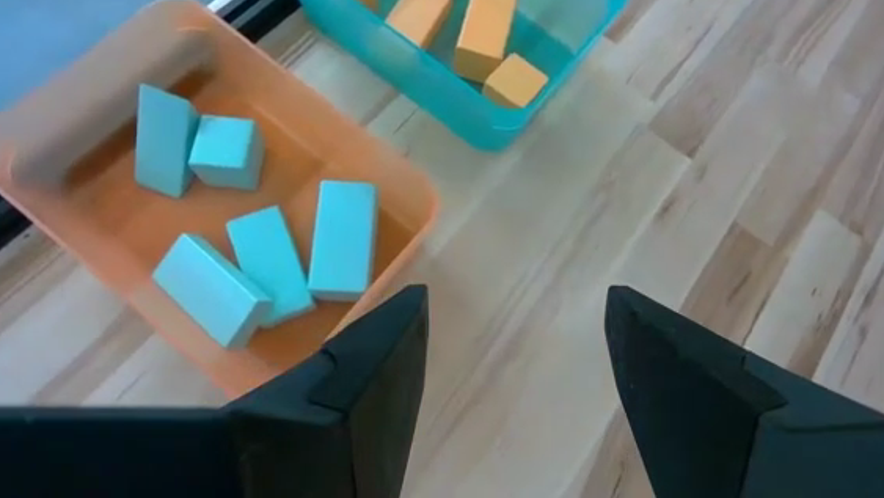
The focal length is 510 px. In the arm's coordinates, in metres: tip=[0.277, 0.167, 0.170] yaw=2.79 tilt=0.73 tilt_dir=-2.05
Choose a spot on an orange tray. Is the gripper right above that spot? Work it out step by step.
Orange tray: pixel (82, 123)
Going straight down, the gripper lands at: (462, 378)
Gap right in the picture: about -0.206 m
Gap up in the picture: about 0.125 m
Picture right, in the arm's axes = (cos(yaw), sin(yaw)) = (cos(2.79), sin(2.79)) = (-0.939, 0.344)
Picture up, in the arm's axes = (-sin(yaw), cos(yaw)) = (-0.344, -0.939)
Move = gap right * picture right + gap up * picture up = -0.206 * (-0.939, 0.344) + 0.125 * (-0.344, -0.939) = (0.150, -0.188) m
Goal = tip + move = (0.277, 0.167) + (0.150, -0.188) = (0.427, -0.021) m
Length of the move = sqrt(0.150^2 + (-0.188)^2) = 0.241 m
Lined up (within 0.02 m)? 0.241 >= 0.02, so no
